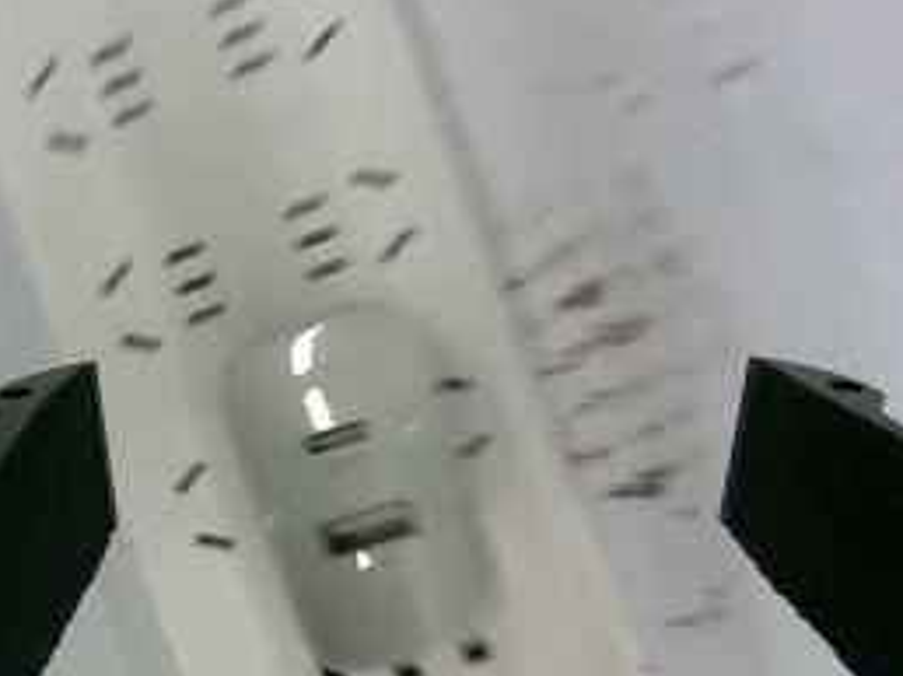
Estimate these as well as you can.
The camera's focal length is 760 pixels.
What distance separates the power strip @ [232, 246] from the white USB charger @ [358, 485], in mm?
Just about 52 mm.
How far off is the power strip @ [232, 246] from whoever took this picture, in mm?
Close to 148 mm.
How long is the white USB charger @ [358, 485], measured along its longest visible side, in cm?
Roughly 6.7 cm.
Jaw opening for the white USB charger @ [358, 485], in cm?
I'd put it at 4.0 cm.
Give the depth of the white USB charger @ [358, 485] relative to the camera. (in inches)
About 5.8 in.
